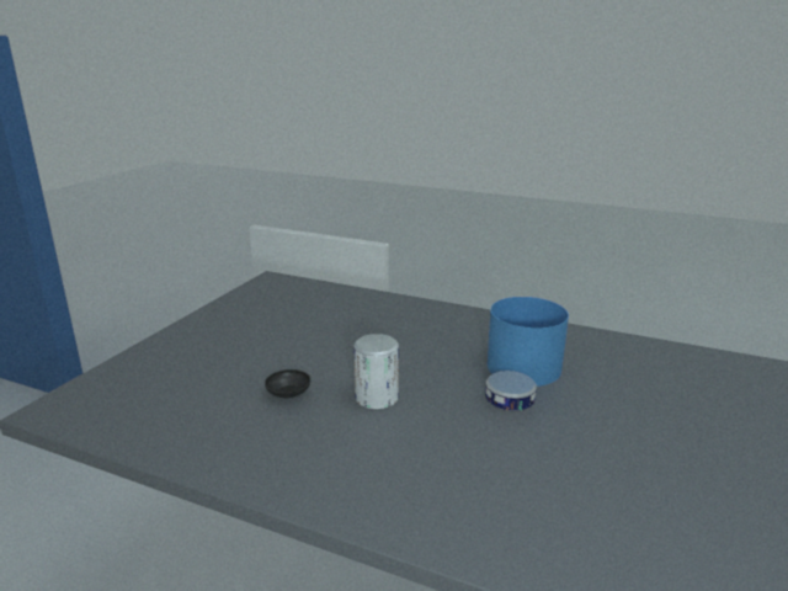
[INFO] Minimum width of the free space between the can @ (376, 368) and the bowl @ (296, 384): 0.081 m
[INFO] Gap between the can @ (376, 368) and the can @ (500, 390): 0.151 m
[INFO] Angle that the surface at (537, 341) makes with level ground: 90°
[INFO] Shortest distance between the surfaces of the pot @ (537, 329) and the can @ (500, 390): 0.010 m
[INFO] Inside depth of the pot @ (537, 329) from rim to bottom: 0.109 m
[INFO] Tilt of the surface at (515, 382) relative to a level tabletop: 0°
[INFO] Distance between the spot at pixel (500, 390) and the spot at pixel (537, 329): 0.127 m
